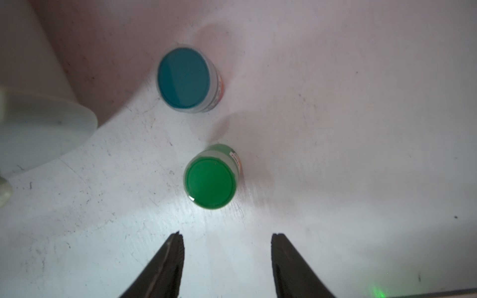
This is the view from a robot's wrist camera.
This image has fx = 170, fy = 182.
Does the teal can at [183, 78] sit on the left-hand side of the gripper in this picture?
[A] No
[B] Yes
[B]
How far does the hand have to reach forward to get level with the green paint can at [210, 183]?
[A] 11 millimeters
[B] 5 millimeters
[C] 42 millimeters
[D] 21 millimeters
[D]
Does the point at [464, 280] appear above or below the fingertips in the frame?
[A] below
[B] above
[A]
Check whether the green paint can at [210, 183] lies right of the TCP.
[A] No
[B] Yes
[A]
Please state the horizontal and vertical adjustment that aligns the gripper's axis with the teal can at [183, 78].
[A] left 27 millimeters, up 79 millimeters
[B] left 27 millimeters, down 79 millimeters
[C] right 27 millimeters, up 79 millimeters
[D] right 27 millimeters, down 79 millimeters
[A]
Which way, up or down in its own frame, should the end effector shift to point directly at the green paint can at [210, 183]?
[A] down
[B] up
[B]
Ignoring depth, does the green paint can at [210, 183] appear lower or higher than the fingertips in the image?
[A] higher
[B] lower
[A]
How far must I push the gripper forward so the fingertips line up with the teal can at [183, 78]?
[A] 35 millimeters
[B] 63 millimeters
[A]
